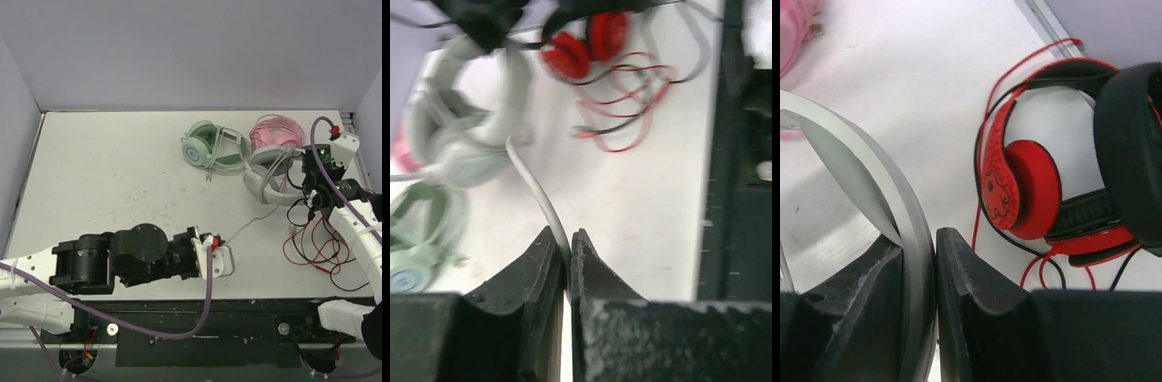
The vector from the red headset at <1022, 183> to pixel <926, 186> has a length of 10.5cm.
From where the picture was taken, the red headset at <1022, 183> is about 28.1cm away.
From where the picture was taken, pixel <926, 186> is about 34.4cm away.
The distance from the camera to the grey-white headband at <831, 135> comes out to 12.4cm.
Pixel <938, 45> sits 36.4cm from the camera.
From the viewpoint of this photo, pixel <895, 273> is 9.4cm away.
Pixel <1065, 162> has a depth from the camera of 36.7cm.
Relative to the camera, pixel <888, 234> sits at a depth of 11.9cm.
